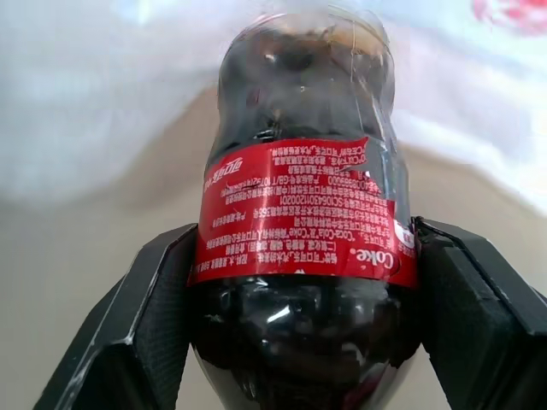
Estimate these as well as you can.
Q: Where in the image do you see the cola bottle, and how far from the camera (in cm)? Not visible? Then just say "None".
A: (x=303, y=214), 6.9 centimeters
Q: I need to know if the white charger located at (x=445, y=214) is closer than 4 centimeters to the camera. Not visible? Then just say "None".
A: None
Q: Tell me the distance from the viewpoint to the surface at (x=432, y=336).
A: Approx. 7.6 centimeters
